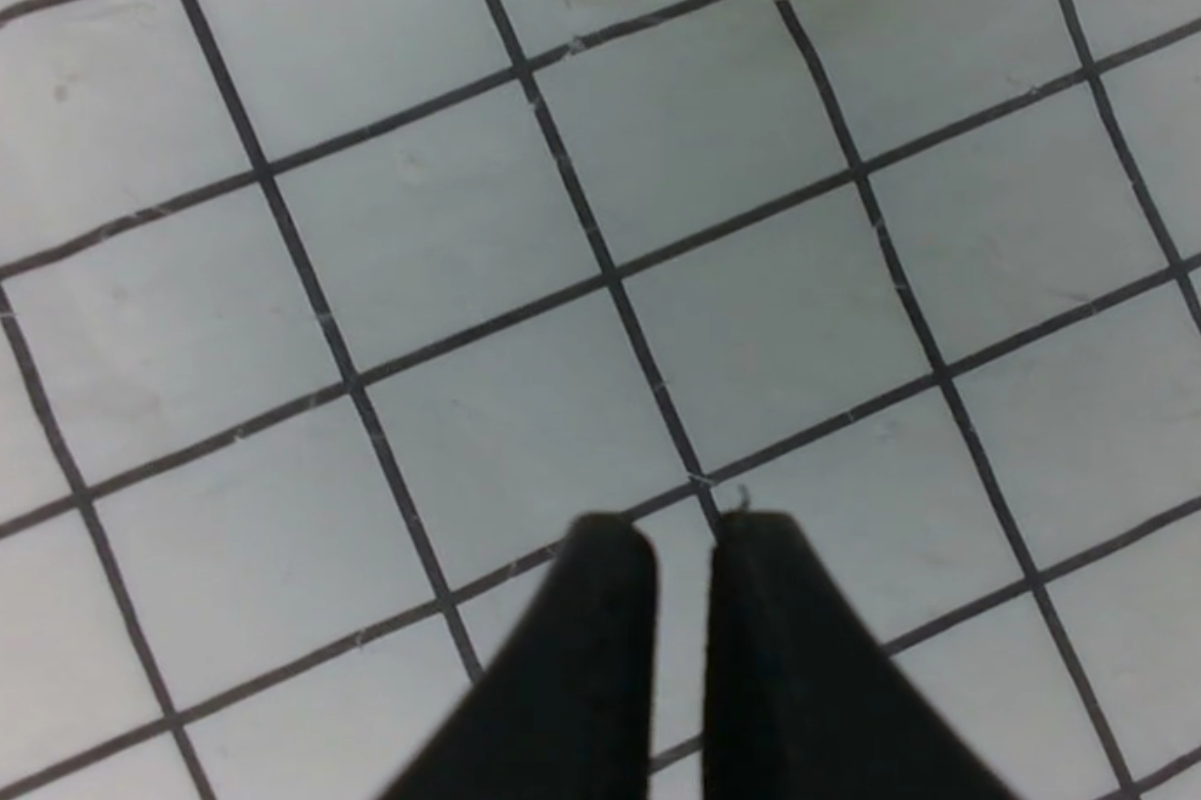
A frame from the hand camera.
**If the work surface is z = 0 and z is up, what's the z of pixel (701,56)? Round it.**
0.00 meters

